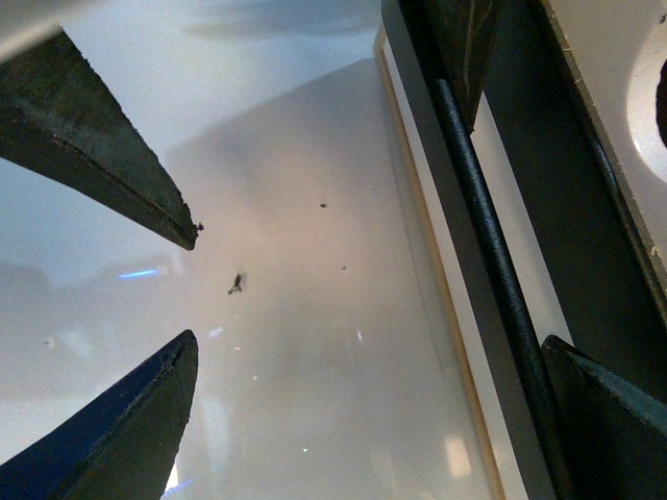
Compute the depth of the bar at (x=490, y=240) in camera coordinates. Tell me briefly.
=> 9.1 centimetres from the camera.
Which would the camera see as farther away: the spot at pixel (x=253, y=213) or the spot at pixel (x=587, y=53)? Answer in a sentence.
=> The spot at pixel (x=253, y=213) is deeper.
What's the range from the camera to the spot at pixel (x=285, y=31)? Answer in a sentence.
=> The spot at pixel (x=285, y=31) sits about 30.3 centimetres away.
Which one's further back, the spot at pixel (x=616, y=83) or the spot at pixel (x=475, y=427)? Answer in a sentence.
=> The spot at pixel (x=475, y=427) is further.
